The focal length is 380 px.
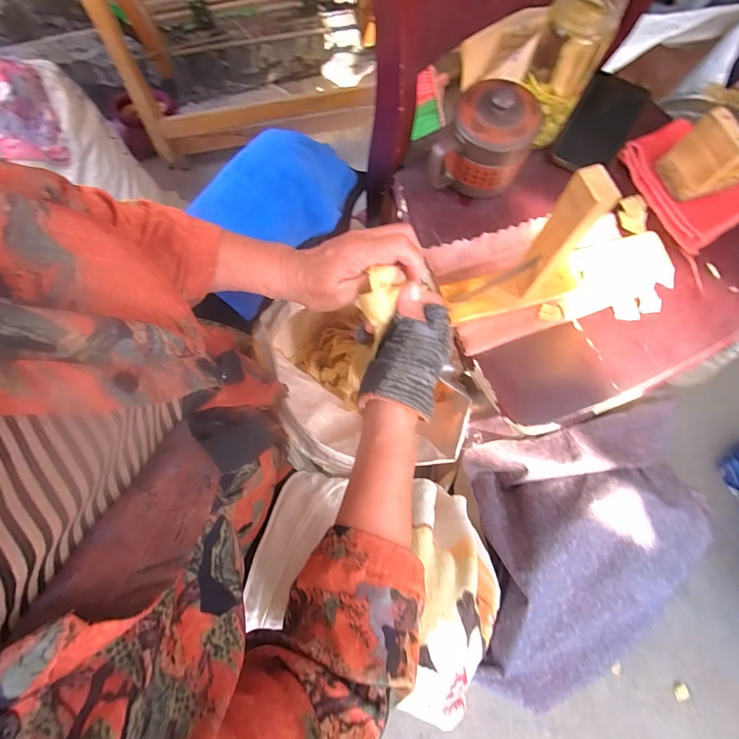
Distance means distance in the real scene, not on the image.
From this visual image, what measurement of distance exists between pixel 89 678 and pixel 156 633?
2.7 cm

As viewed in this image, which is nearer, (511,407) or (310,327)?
(511,407)

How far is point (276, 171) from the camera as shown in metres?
0.453

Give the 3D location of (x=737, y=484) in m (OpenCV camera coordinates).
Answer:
(0.733, 0.230, 0.754)

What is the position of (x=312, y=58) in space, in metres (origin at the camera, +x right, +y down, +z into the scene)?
(-0.144, -0.784, 0.954)

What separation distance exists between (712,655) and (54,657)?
1.032m

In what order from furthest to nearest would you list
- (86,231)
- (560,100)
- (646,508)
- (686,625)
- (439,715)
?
(686,625) → (646,508) → (560,100) → (439,715) → (86,231)

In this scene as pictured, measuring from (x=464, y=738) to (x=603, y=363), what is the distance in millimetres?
756

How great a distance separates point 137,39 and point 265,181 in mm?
607

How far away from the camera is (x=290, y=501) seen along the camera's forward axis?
1.374ft

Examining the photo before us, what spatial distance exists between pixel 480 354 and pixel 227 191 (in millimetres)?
358

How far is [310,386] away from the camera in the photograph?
653mm

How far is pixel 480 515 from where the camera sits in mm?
597

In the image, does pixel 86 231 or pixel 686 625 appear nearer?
pixel 86 231

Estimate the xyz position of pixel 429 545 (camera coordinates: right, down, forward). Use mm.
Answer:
(62, 180, 386)

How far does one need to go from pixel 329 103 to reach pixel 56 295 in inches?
31.77

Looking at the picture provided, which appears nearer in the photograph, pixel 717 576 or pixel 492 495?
pixel 492 495

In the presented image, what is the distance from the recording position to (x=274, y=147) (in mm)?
452

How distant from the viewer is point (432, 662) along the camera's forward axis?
308 mm

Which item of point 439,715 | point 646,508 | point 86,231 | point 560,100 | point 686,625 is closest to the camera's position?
point 86,231

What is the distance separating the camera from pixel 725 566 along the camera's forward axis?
0.756 meters

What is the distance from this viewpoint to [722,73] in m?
0.592

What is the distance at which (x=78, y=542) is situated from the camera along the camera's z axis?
0.179m
